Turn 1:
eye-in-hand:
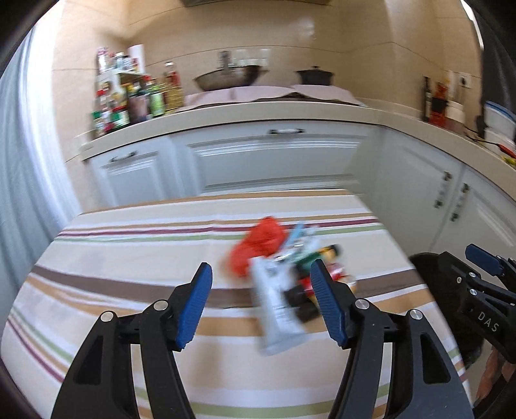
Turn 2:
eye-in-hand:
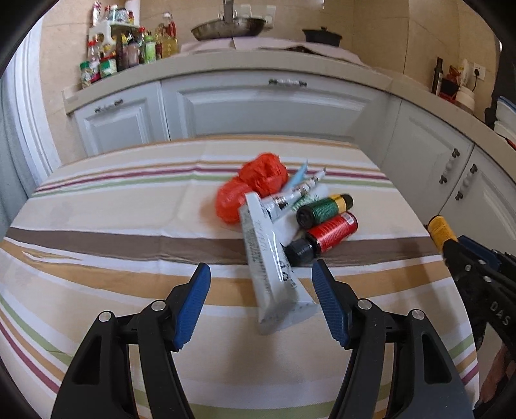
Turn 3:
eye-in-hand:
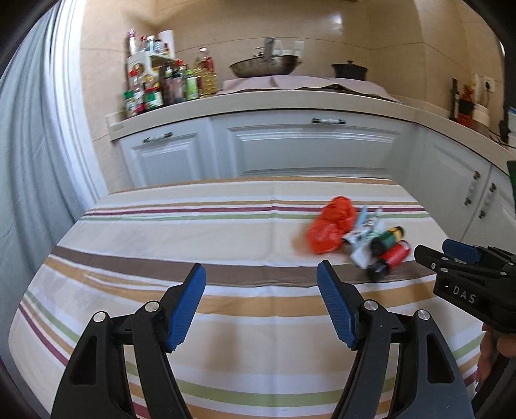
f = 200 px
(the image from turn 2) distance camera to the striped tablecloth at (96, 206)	198 mm.
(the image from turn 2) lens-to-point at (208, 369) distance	95 mm.
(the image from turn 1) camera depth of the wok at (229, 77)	643 mm.
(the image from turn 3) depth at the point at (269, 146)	645 mm.
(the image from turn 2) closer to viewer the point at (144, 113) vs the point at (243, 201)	The point at (243, 201).
